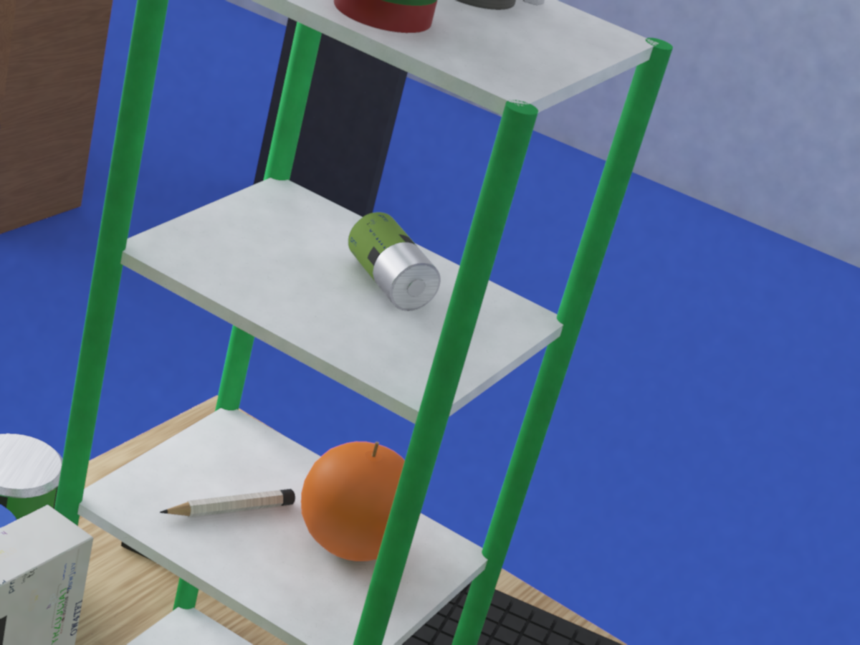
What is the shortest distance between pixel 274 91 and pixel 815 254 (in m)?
1.414

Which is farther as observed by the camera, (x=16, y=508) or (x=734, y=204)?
(x=734, y=204)

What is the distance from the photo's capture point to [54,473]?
122.1 centimetres

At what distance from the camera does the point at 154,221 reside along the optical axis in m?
3.466

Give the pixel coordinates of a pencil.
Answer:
(233, 503)

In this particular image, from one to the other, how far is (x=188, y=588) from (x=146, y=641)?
5.3 cm

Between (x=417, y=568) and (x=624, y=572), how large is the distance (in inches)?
69.50

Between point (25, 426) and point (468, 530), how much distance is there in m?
0.742

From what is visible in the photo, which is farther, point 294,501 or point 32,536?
point 294,501

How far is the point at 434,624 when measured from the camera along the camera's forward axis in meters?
1.325

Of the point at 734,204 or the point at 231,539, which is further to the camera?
the point at 734,204

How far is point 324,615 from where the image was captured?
3.380 ft

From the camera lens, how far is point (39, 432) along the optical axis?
2.754m

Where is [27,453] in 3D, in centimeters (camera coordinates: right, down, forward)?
(-29.2, 9.5, 123.4)

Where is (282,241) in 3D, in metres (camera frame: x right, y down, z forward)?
(-0.090, -0.050, 1.037)

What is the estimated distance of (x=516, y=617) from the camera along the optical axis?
1357 millimetres

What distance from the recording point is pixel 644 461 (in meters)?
3.120

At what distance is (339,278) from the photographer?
1014 mm
